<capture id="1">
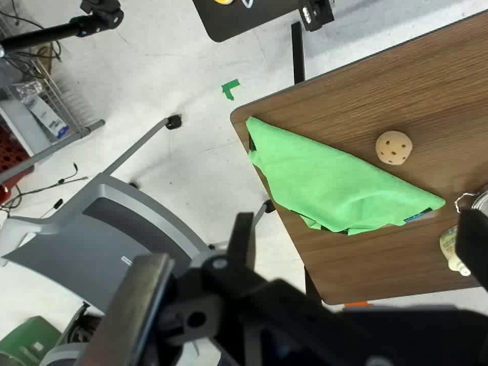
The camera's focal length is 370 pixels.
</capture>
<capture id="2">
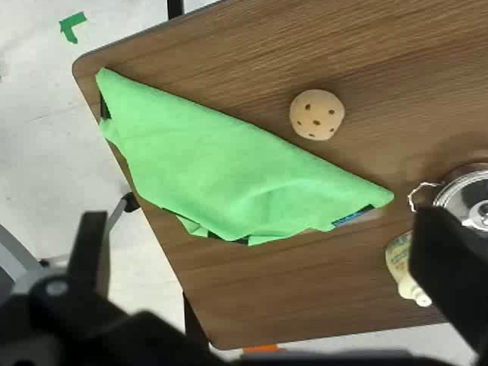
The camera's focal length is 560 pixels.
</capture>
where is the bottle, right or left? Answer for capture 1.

Right

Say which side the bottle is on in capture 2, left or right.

Right

